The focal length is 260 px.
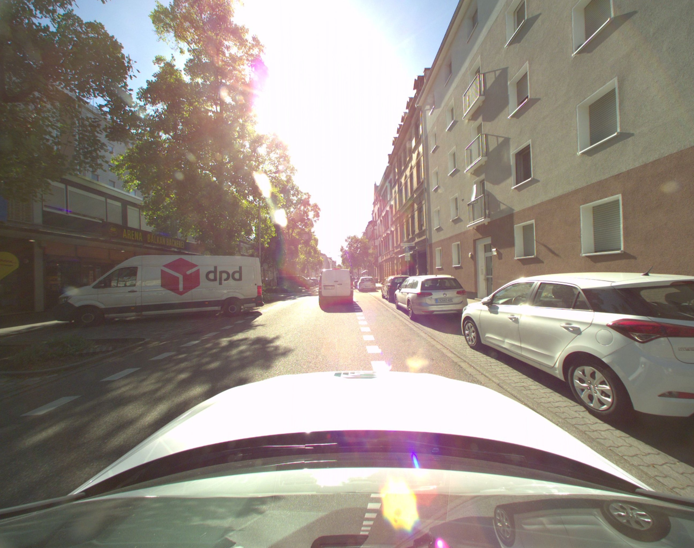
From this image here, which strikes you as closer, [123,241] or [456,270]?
[456,270]

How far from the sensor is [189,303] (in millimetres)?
10139

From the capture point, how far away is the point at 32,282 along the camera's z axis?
12013 millimetres

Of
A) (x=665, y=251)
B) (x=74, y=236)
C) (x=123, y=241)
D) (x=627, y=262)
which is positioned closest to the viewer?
(x=665, y=251)

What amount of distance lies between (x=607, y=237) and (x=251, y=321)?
10919 mm

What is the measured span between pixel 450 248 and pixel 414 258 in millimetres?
8086

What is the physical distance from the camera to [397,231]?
31.9m

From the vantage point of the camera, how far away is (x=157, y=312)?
9.71 meters

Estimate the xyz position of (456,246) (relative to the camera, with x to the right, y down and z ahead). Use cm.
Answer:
(651, -161, 1612)

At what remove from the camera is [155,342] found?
6.61 meters

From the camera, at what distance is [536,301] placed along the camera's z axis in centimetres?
381

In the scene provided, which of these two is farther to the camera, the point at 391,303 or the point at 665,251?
the point at 391,303

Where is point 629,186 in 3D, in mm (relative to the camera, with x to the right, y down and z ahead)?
(6565, -1995, 6142)

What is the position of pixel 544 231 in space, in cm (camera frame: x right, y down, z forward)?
(650, -137, 876)

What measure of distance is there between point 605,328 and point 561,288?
1.03 m

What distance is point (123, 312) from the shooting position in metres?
9.26

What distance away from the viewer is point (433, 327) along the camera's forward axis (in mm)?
7428

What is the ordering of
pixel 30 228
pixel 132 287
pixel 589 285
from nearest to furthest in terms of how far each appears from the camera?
pixel 589 285 → pixel 132 287 → pixel 30 228

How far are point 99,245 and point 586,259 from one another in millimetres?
21671

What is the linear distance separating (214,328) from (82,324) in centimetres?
485

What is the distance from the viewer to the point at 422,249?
74.4ft

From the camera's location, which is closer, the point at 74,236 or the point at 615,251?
the point at 615,251

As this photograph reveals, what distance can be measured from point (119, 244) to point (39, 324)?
6.36 meters
